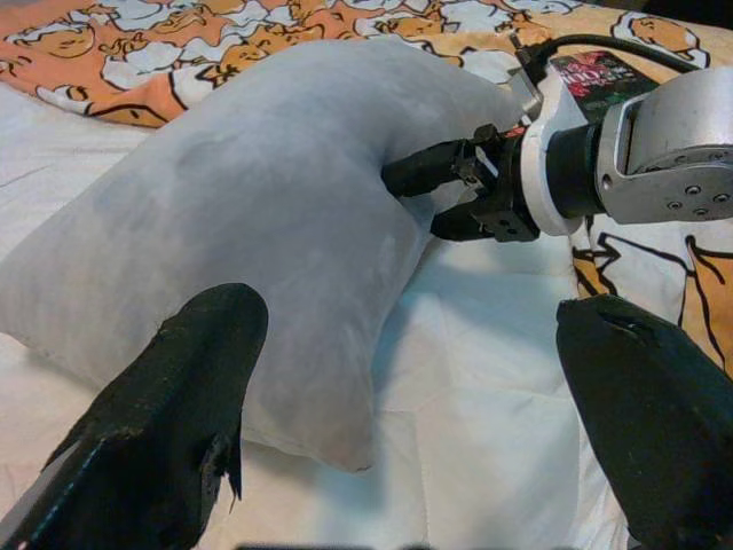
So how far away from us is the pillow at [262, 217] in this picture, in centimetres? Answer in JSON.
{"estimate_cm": 21.3}
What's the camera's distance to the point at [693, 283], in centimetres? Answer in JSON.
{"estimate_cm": 38.9}
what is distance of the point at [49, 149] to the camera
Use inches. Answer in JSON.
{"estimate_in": 21.9}
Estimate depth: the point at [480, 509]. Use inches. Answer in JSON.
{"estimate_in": 10.8}
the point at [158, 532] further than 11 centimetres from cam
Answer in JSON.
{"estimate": false}
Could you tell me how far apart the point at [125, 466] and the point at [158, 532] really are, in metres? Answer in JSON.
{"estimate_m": 0.012}
